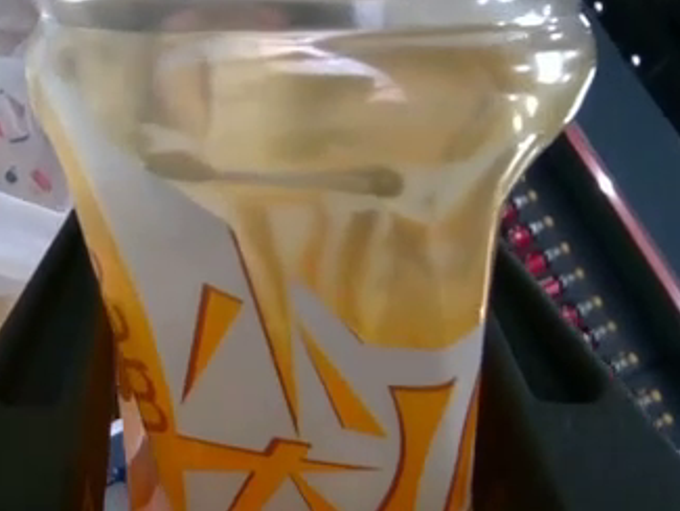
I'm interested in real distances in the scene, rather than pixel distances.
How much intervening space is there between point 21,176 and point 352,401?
13.09 inches

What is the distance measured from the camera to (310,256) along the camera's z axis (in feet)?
0.252

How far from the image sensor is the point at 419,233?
0.079m

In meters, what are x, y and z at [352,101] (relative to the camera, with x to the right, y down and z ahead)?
(0.001, -0.016, 0.073)

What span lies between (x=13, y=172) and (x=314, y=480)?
32.8cm

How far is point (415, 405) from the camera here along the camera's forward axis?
3.31 inches

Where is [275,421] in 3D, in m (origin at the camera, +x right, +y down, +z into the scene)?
(-0.008, 0.020, 0.083)

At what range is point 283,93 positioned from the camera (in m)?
0.072

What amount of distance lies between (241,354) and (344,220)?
20mm

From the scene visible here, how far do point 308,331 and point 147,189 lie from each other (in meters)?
0.025

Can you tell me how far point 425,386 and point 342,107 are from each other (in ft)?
0.112

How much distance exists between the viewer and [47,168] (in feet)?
1.264

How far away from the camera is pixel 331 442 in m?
0.085

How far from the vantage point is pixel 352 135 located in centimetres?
7.4

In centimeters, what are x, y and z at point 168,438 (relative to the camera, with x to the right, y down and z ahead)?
(-2.2, 2.3, 8.5)

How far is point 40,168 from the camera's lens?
38.0 centimetres

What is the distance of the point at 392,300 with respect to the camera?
80 millimetres
